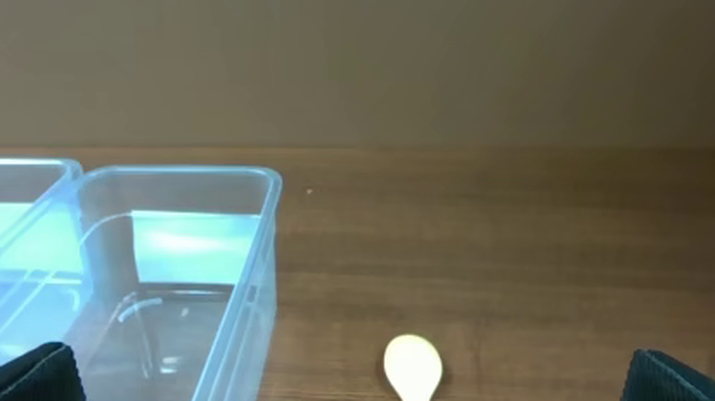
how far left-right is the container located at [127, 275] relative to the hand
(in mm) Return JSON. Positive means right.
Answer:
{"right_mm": -161}
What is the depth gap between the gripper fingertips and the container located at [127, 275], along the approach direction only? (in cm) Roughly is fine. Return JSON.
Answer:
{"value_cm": 26}
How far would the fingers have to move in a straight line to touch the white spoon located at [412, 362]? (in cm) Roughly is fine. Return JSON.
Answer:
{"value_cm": 26}
